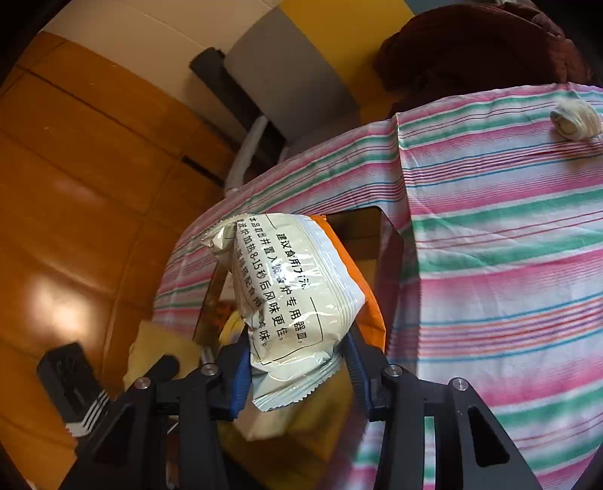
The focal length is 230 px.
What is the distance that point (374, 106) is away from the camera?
653 millimetres

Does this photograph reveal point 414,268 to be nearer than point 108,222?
Yes

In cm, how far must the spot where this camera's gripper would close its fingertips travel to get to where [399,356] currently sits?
10.9

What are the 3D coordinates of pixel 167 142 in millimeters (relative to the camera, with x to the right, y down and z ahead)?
(-711, -653, 972)

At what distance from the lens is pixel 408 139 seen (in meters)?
0.26

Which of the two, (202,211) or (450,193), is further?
(202,211)

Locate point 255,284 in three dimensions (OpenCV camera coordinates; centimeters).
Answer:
(-2.0, 0.9, 10.1)

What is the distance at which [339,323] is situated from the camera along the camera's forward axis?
9.9cm

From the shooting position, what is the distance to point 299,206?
0.36 meters

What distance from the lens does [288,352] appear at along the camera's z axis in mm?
95

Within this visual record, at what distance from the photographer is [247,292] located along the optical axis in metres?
0.10

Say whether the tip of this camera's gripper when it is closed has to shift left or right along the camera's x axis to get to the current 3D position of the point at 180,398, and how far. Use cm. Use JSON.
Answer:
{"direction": "left", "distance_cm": 4.4}

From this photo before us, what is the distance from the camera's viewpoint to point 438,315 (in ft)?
0.54

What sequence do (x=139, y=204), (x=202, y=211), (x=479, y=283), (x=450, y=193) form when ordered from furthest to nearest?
(x=202, y=211), (x=139, y=204), (x=450, y=193), (x=479, y=283)

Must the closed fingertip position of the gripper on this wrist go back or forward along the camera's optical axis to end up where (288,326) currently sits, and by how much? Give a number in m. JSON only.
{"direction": "back", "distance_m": 0.036}

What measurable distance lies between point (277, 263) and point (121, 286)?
0.99 m

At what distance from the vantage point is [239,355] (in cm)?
8.6

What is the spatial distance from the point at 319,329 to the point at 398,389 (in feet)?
0.14

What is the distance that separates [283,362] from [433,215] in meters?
0.20

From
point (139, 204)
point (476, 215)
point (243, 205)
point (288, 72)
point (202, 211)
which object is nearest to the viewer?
point (476, 215)

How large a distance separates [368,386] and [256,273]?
66 mm

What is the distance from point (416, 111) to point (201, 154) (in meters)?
1.21

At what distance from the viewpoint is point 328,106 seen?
74.7 centimetres

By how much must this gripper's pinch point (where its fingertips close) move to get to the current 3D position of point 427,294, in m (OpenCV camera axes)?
(0.107, -0.011, 0.046)

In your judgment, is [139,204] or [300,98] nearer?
[300,98]

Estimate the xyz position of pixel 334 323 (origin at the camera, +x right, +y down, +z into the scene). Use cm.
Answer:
(1.5, 2.6, 9.8)

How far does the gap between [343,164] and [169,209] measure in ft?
3.15
